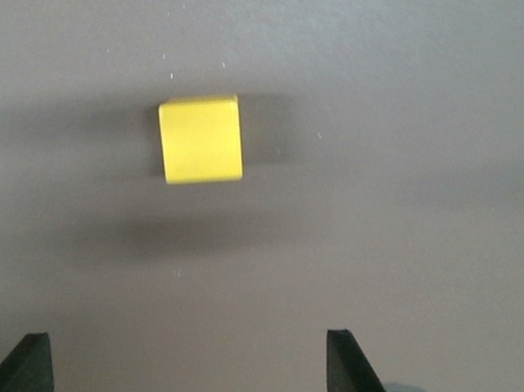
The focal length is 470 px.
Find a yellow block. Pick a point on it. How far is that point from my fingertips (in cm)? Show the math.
Where the fingertips would meet: at (189, 340), depth ≈ 16.4 cm
Yellow block: at (199, 127), depth ≈ 30.1 cm
Forward = object depth - fingertip depth = 30.1 - 16.4 = 13.7 cm
Right of the fingertips ≈ -0.2 cm
Down from the fingertips ≈ -8.8 cm
Total distance = √(forward² + right² + down²) = √(13.7² + (-0.2)² + (-8.8)²) = 16.3 cm
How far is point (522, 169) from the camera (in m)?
0.337
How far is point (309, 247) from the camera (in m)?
0.357
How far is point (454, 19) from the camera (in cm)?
31.4
